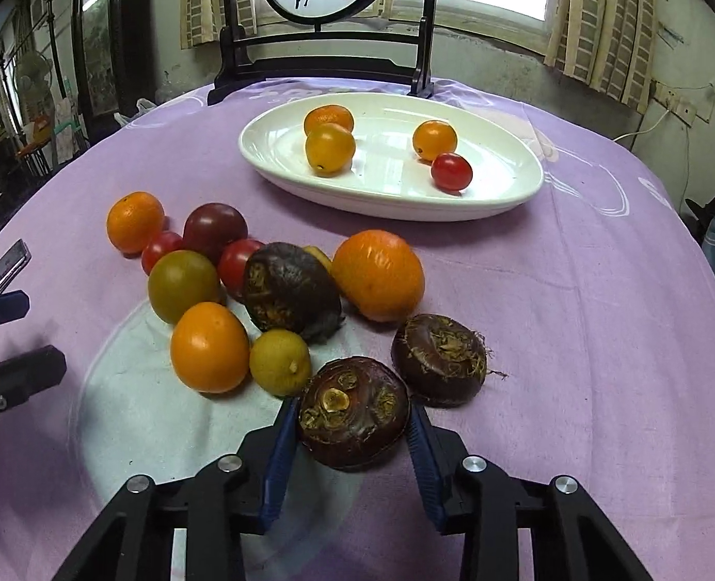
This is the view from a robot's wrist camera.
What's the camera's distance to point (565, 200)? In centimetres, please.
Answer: 24.1 cm
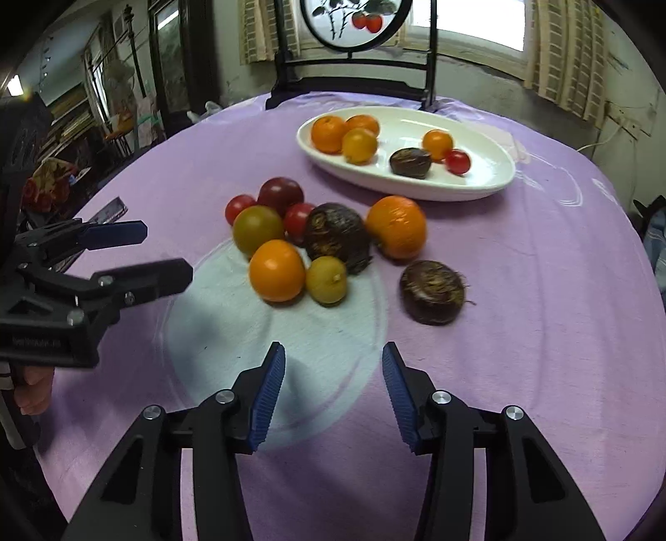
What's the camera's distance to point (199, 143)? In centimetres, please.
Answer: 36.1 cm
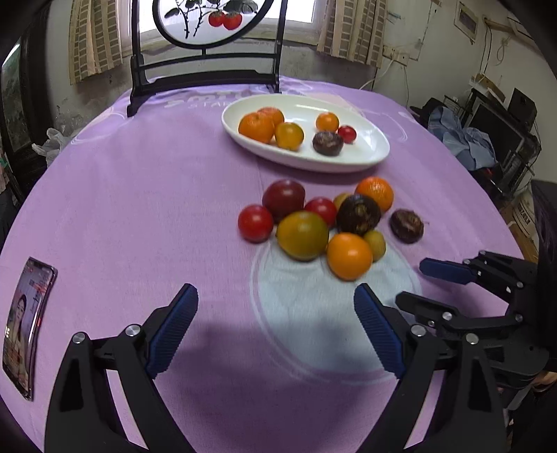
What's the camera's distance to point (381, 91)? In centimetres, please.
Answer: 97.0 cm
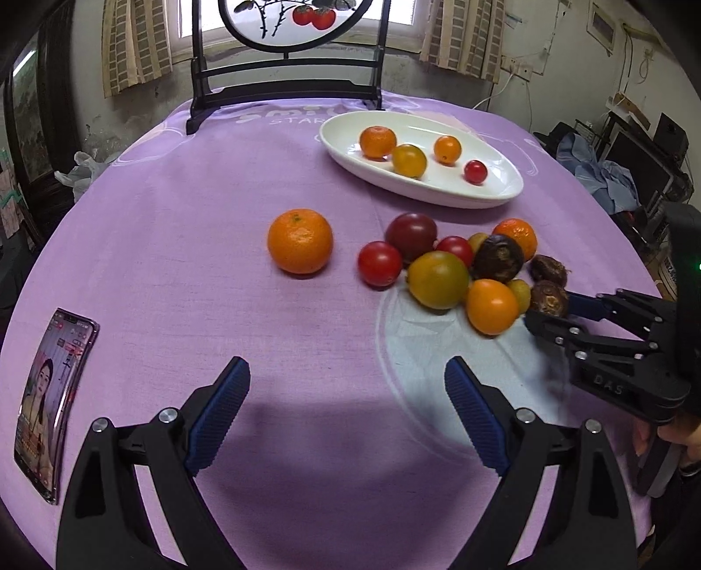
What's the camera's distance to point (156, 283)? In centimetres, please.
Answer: 17.0 cm
